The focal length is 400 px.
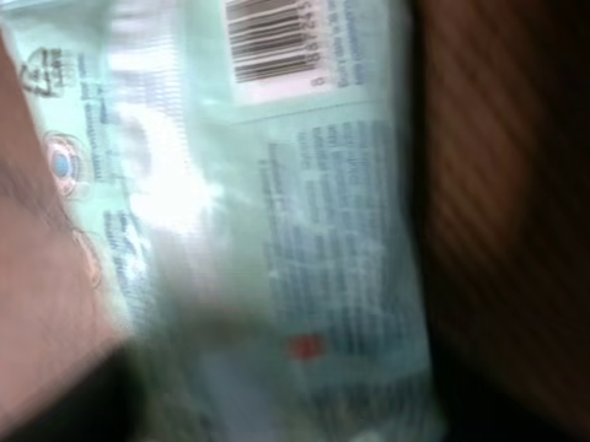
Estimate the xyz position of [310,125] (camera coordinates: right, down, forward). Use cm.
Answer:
(0.3, -1.7, 7.3)

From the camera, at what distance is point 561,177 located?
8.7cm

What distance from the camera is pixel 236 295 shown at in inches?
3.06

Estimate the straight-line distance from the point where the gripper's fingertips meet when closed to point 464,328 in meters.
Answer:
0.047

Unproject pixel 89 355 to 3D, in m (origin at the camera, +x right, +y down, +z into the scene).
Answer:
(-0.058, 0.038, 0.107)

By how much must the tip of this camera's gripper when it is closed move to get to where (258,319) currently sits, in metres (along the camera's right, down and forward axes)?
(0.000, -0.015, -0.017)

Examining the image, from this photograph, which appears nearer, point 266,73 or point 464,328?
point 266,73

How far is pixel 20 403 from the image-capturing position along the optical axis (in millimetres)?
113

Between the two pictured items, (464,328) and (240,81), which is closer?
(240,81)

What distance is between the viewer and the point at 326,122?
2.89 inches

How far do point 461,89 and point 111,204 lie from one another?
0.077m

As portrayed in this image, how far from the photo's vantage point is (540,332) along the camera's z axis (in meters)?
0.094

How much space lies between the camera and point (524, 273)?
0.301 feet

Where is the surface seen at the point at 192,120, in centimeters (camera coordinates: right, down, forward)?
(-2.0, -1.9, 7.5)

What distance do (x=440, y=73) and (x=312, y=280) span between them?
5.1 cm

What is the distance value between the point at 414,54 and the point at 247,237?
0.169ft

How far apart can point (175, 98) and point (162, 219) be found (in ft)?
0.078

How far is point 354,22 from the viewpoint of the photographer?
72 mm

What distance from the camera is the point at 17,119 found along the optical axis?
0.094m

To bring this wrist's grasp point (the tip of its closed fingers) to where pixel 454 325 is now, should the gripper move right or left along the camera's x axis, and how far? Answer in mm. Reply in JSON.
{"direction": "right", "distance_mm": 44}

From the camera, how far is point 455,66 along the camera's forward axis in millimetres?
84

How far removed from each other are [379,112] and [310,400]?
0.190 ft

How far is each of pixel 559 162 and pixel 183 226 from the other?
0.259 feet
